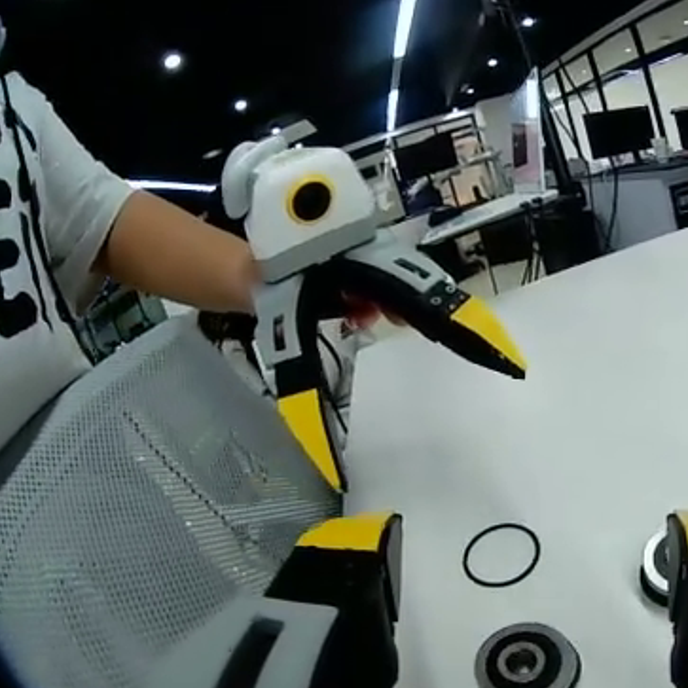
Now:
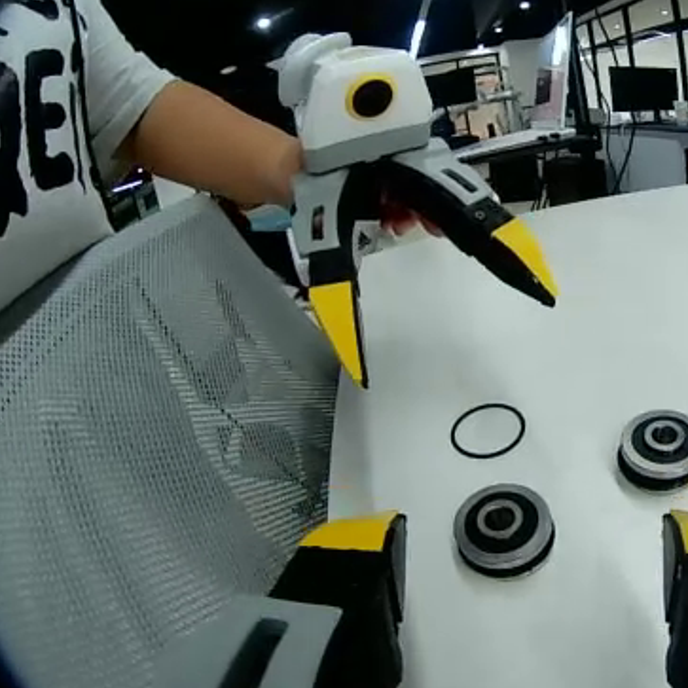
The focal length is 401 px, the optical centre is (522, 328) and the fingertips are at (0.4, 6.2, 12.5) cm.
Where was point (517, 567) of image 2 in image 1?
out of view
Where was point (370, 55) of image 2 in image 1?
[304, 157]
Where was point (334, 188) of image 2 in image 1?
[291, 294]
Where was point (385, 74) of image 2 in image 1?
[320, 175]
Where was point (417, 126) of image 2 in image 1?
[362, 220]
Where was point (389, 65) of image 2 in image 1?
[323, 165]
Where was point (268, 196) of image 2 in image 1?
[235, 307]
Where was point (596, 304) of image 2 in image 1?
[590, 379]
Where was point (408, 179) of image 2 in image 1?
[362, 274]
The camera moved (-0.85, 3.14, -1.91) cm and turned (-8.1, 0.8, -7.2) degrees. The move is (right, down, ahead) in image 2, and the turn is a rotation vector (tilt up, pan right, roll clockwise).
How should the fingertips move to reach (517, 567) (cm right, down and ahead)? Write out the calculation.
In image 1: out of view, so can't triangulate
Depth: about 13.8 cm
Right of the camera: about -0.2 cm
Down from the camera: about 9.4 cm
Offset = (right, down, depth) - fingertips = (-0.2, 9.4, 13.8) - (0.4, 6.2, 12.5) = (-0.6, 3.2, 1.3) cm
Would closing now pinch that exact spot? no
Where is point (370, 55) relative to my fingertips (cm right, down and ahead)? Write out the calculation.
In image 1: (304, 157)
Lens distortion: too large to triangulate
Depth: about 16.3 cm
Right of the camera: about -7.9 cm
Down from the camera: about -14.3 cm
Offset = (right, down, depth) - fingertips = (-7.9, -14.3, 16.3) - (0.4, 6.2, 12.5) = (-8.3, -20.5, 3.8) cm
Would closing now pinch that exact spot? no
